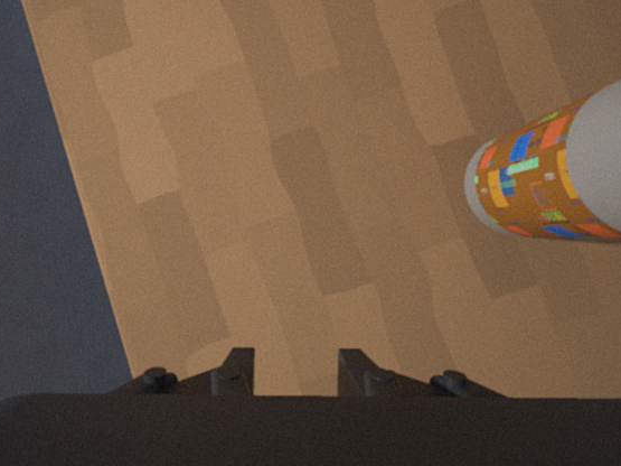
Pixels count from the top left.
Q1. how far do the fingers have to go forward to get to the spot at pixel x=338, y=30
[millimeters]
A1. Around 159 mm to go.

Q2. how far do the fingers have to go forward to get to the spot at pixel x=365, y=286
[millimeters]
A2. Around 139 mm to go.

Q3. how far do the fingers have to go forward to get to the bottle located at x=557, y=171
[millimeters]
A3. Around 54 mm to go.

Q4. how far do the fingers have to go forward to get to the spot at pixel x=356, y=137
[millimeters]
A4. Around 150 mm to go.

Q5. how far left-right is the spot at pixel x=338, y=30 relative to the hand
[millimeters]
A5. From here, 41 mm to the right.

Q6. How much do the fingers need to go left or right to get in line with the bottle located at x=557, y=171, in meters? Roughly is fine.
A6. Should be 0.11 m to the right.

